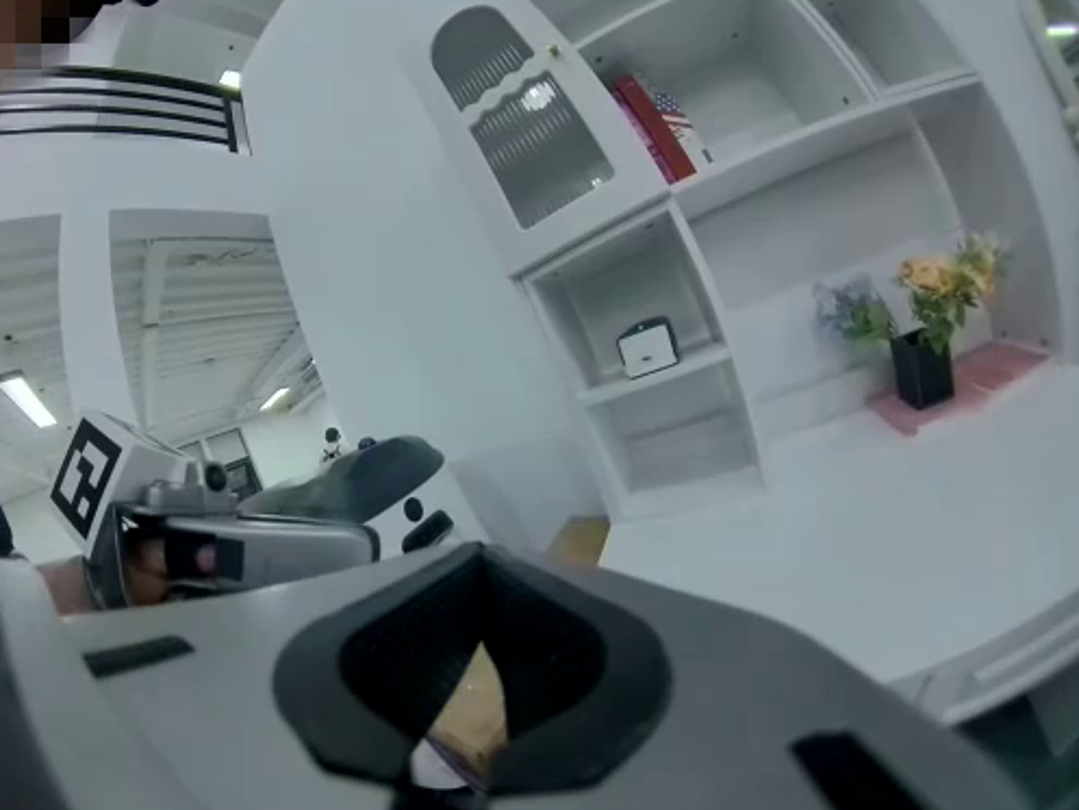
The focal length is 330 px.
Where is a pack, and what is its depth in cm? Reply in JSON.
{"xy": [648, 348], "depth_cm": 51.1}
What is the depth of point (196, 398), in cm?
362.3
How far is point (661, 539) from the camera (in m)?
0.485
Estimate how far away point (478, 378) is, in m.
0.978
